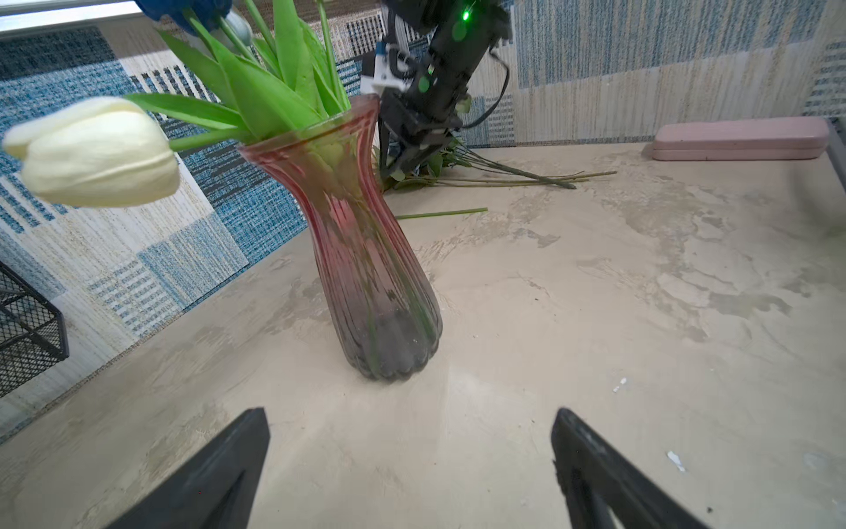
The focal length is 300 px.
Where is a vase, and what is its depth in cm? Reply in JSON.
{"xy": [380, 296], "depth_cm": 23.8}
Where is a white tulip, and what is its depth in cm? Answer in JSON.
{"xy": [95, 153], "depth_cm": 10.1}
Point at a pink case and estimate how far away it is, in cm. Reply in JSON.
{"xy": [703, 135], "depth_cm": 42.7}
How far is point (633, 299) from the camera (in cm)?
28.1
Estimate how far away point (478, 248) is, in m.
0.41
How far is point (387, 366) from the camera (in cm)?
26.4
